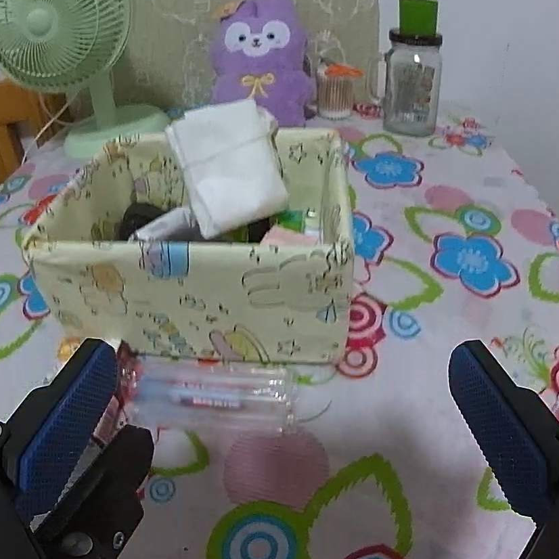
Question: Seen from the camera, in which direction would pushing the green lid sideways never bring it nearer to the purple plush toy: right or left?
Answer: right

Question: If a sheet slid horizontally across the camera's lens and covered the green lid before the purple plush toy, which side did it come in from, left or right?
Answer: right

